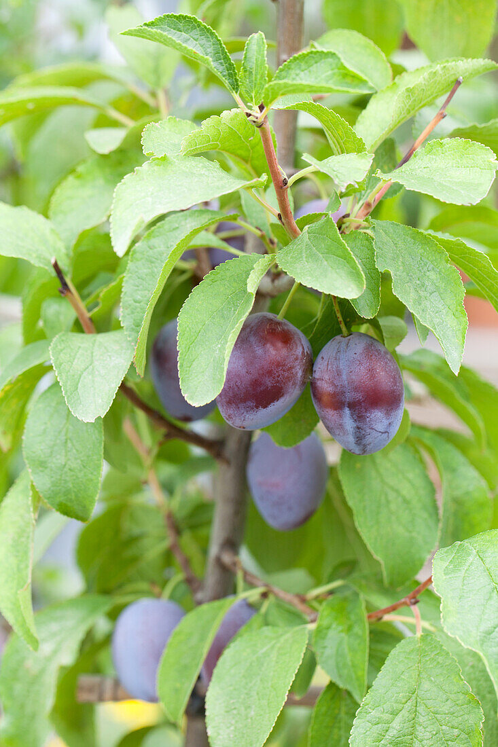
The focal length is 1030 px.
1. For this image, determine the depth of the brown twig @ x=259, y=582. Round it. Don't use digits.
forty-nine centimetres
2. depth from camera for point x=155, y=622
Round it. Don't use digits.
fifty-one centimetres
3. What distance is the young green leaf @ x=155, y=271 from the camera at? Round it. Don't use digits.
thirty-eight centimetres
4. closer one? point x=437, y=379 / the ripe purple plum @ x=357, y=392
the ripe purple plum @ x=357, y=392
